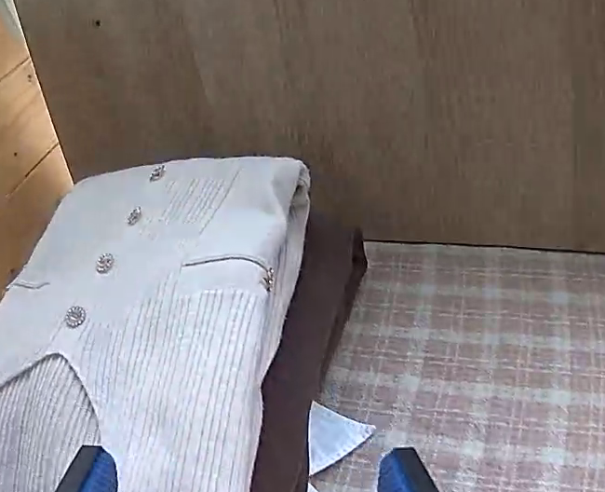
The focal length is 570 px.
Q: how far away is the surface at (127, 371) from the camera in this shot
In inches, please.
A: 10.9 in.
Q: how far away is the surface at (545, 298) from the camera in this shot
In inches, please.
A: 16.2 in.
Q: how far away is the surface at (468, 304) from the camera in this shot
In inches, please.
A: 16.8 in.
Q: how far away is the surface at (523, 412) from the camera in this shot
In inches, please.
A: 13.6 in.
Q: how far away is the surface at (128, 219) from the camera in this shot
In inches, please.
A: 14.0 in.
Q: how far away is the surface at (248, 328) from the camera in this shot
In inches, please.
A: 11.2 in.
